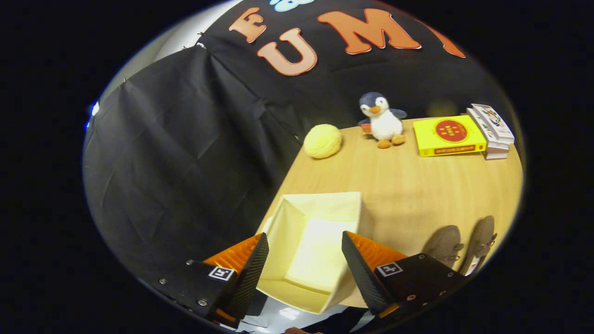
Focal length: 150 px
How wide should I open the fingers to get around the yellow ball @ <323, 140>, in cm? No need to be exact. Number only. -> 17
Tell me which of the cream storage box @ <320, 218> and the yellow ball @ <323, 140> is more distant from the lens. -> yellow ball
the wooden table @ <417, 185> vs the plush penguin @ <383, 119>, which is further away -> plush penguin
